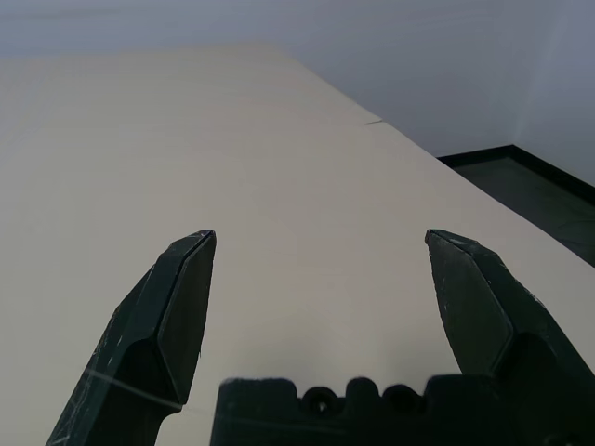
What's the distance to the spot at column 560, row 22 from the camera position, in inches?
approx. 55.7 in
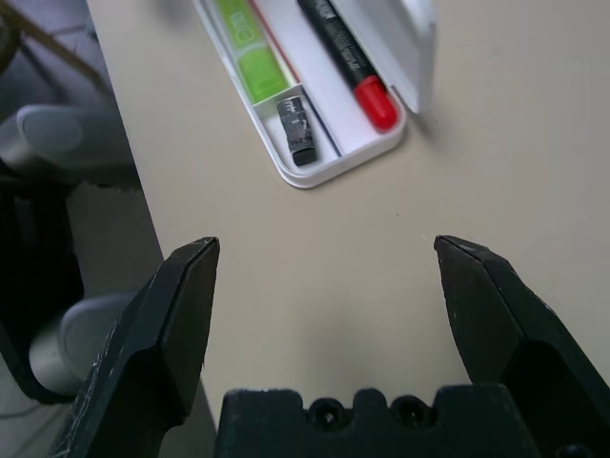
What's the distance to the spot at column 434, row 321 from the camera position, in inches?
approx. 8.3 in
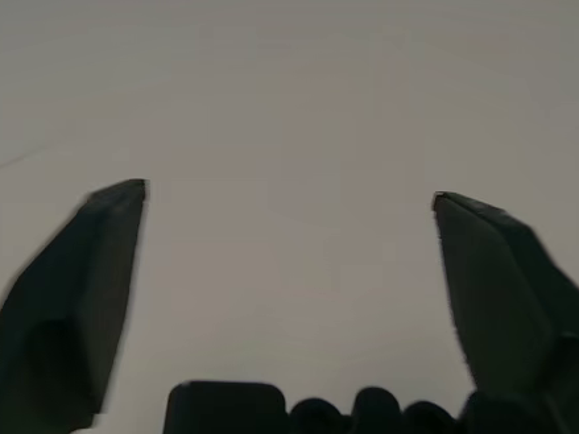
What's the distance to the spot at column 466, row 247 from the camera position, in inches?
approx. 4.4 in
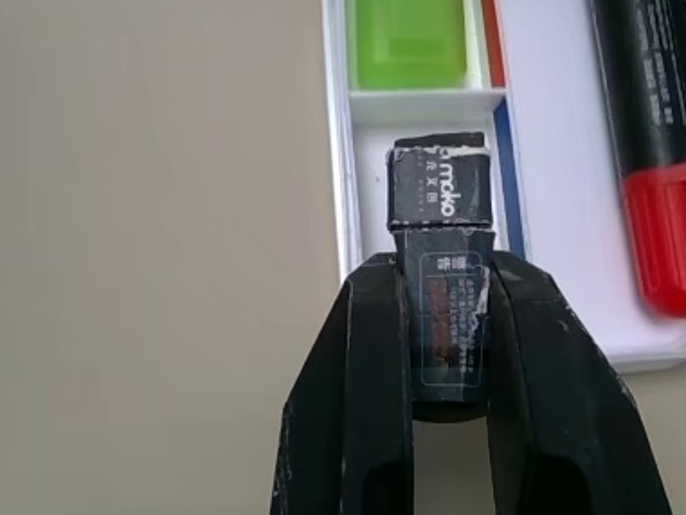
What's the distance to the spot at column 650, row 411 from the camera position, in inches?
approx. 6.3 in
